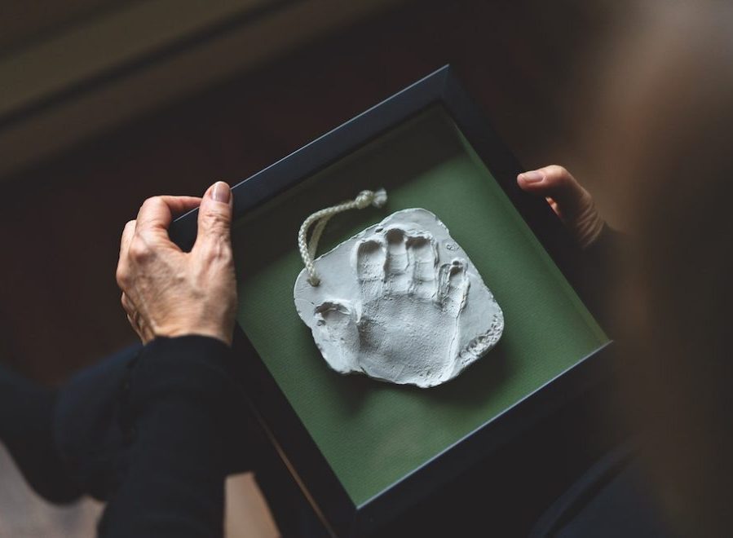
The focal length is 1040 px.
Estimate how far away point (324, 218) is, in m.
0.775
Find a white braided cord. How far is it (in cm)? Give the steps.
Location: (324, 221)
Edge pixels: (300, 256), (382, 188)
Apparent size = √((382 - 300)² + (256 - 188)²) = 107 px
True size ≈ 8.0 cm
Distance from the camera = focal length · true size / apparent size = 1040 · 8.0 / 107 = 77.8 cm
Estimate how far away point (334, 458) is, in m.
0.748
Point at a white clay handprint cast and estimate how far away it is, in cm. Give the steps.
Location: (399, 303)
Edge pixels: (295, 288), (502, 318)
Apparent size = √((502 - 295)² + (318 - 288)²) = 209 px
True size ≈ 15.6 cm
Distance from the camera = focal length · true size / apparent size = 1040 · 15.6 / 209 = 77.6 cm
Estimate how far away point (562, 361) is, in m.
0.780
